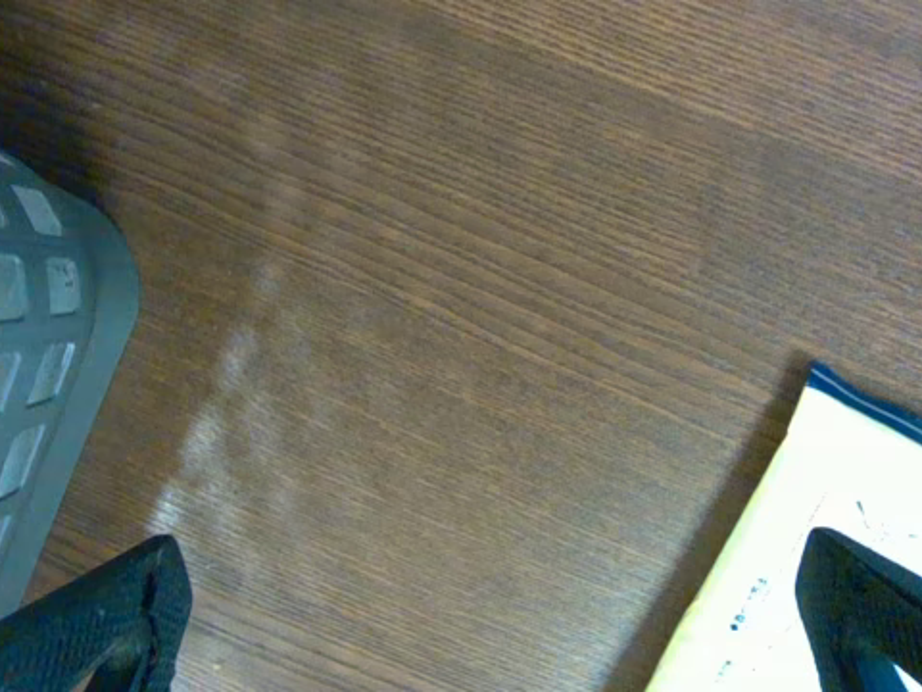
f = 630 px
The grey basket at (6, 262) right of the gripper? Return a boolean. false
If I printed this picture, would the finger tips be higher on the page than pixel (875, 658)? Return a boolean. true
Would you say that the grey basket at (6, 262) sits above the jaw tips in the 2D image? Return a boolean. true
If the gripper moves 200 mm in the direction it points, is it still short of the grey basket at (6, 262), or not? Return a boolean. false
